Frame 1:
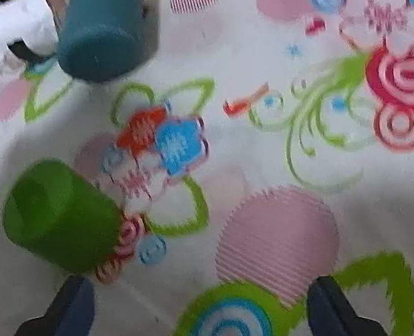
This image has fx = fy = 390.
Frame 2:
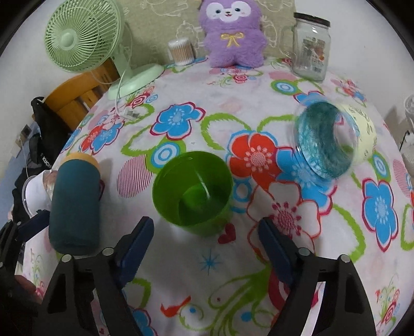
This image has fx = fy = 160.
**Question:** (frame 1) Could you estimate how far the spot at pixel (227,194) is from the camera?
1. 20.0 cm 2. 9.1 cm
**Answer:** 1

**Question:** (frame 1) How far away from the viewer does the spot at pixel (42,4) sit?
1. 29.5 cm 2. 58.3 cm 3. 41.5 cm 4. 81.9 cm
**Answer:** 1

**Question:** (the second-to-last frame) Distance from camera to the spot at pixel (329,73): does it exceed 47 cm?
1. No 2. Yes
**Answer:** 1

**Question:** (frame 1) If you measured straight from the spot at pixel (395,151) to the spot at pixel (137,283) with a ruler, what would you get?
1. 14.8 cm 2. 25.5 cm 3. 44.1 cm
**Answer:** 1

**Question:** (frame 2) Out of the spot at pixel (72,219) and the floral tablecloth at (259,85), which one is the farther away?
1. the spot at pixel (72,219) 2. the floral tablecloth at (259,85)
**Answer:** 2

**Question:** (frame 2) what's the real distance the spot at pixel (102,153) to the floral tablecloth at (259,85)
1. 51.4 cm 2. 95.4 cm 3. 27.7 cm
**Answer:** 3

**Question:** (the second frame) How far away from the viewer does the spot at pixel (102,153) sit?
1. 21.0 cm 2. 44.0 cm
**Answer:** 1

